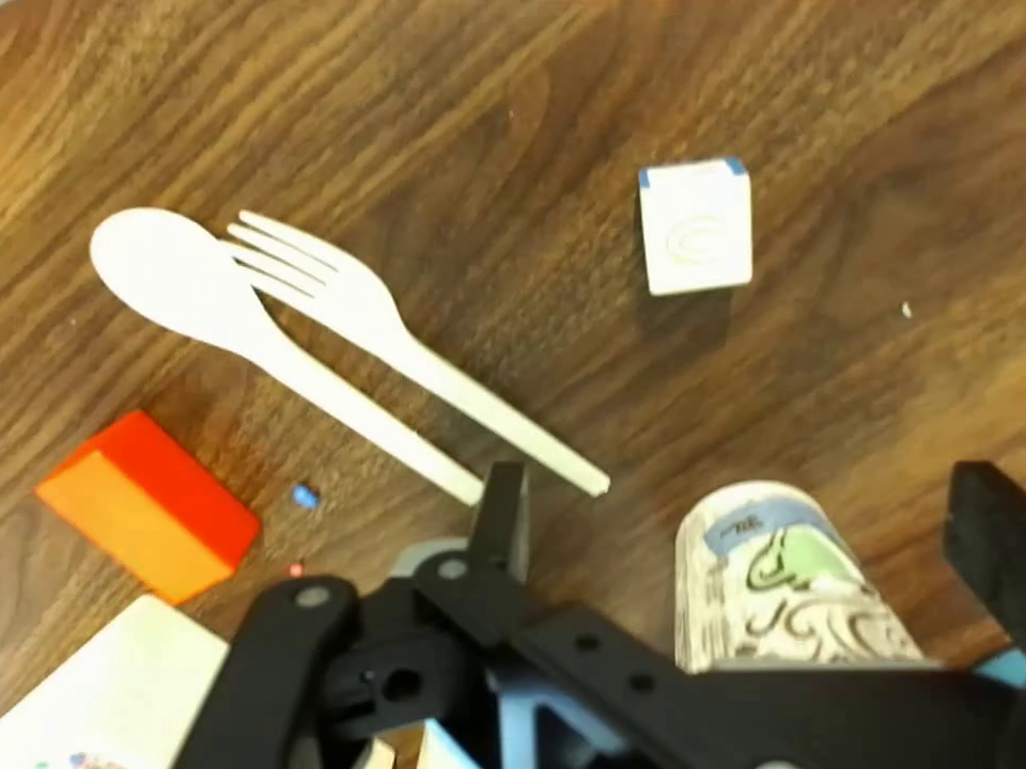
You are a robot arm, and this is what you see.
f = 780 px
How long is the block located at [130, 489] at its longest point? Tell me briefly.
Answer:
About 6.3 centimeters.
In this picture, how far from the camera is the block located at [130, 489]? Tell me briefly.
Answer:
It's roughly 25.5 centimeters from the lens.
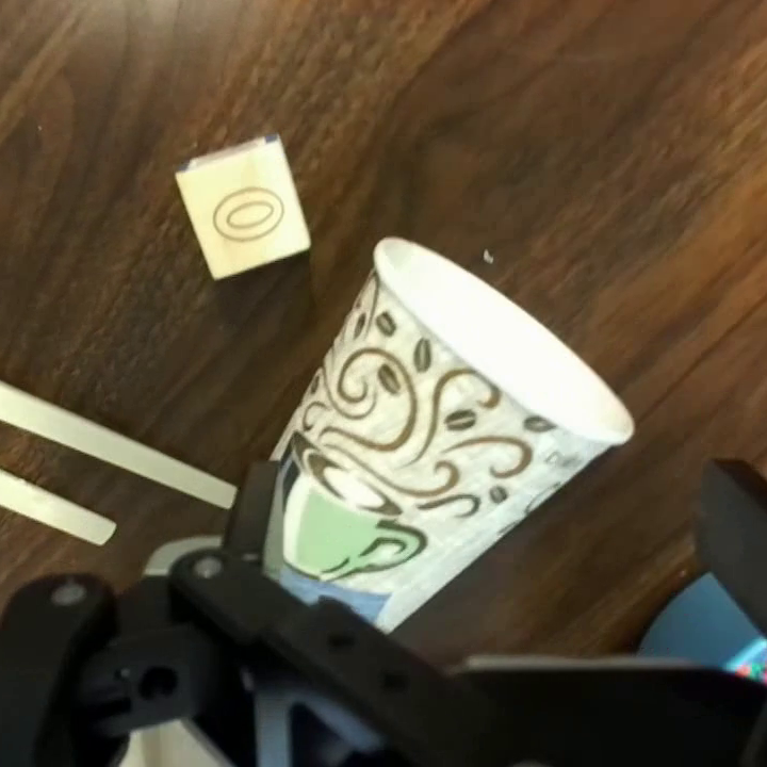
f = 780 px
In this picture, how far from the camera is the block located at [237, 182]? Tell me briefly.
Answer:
It's roughly 21.1 centimeters from the lens.
